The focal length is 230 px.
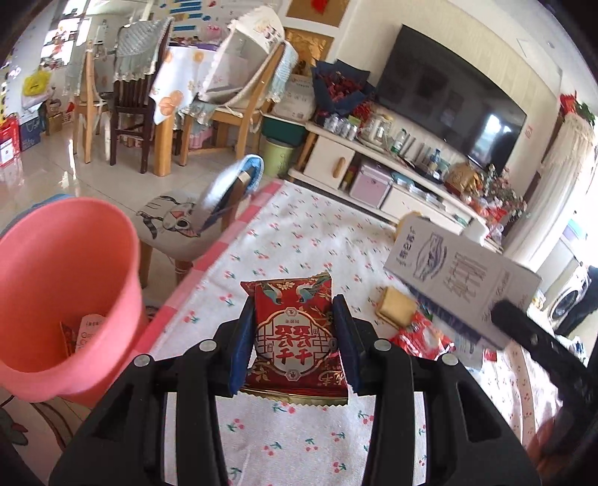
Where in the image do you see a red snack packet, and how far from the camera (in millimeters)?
[292, 347], 93 millimeters

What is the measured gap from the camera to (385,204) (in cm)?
141.2

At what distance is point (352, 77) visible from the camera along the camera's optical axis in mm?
1196

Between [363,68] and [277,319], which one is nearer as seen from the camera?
[277,319]

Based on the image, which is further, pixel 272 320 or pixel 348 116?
pixel 348 116

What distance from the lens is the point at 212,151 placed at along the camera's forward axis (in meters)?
1.609

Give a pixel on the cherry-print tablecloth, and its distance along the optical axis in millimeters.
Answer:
[307, 240], 339 millimeters

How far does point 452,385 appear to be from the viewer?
0.049 m

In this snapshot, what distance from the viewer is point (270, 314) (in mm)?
105

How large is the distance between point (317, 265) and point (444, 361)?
0.242 meters

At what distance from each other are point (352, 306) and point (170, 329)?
0.663 ft

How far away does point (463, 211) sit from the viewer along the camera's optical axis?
4.310 ft

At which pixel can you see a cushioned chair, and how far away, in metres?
(168, 220), 0.545 metres

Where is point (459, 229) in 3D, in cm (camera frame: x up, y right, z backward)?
(10.7, 119.0, -134.6)

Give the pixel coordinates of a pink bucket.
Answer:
[64, 284]

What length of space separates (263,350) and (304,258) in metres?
0.216

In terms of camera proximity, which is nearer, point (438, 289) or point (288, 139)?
point (438, 289)

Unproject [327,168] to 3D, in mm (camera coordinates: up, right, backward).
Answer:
(482, 203, -1402)

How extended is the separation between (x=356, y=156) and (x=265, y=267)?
1.319 m

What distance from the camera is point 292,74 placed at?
1.277 m

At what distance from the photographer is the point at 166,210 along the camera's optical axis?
1.879ft
